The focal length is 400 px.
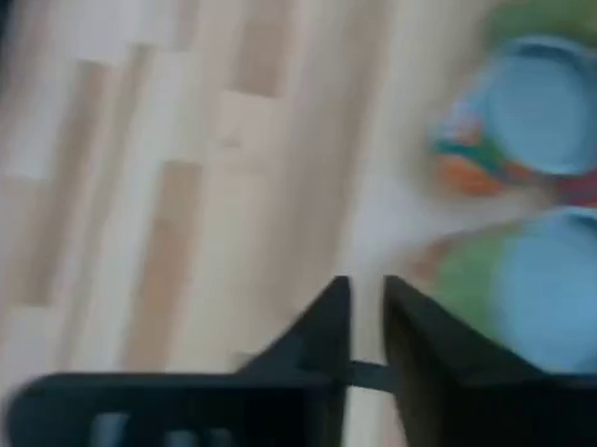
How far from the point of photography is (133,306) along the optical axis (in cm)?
34.6

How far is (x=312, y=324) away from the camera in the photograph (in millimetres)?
75

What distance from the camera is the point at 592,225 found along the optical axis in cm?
18.0

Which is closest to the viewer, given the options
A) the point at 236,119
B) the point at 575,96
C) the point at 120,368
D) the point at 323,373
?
the point at 323,373

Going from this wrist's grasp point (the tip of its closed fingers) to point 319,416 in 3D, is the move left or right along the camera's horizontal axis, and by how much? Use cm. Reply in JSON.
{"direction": "left", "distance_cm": 1.8}

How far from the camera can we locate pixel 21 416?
0.038 metres

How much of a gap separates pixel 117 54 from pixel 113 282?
0.667ft

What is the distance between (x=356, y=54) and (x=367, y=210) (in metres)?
0.157

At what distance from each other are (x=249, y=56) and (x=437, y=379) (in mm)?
375

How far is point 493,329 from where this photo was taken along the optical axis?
0.579 feet

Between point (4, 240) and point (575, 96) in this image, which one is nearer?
point (575, 96)

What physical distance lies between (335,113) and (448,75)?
12.6 cm

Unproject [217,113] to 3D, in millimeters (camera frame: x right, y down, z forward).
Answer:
(-73, -100, 375)

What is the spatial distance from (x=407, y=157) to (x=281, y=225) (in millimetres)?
138

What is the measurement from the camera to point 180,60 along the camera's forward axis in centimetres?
38.0

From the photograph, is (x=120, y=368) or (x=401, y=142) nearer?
(x=120, y=368)

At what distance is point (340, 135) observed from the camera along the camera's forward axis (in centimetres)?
38.2

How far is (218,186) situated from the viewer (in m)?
0.365

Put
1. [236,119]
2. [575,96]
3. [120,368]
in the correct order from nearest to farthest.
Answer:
[575,96]
[120,368]
[236,119]

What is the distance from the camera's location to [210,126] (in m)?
0.373

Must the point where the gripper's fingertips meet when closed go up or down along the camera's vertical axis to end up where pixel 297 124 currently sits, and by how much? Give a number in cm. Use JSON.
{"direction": "up", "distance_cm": 11.2}

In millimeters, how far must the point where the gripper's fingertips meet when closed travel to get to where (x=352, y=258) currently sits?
259

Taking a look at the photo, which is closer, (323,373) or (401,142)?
(323,373)

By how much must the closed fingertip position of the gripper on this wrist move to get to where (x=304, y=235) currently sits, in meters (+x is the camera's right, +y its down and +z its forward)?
(-0.014, -0.009, 0.257)

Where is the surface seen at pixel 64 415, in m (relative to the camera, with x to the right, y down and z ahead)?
(-0.021, 0.017, 0.038)

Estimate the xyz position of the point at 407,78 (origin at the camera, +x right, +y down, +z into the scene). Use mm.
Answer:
(109, -144, 395)

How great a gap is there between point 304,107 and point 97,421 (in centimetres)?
36.9
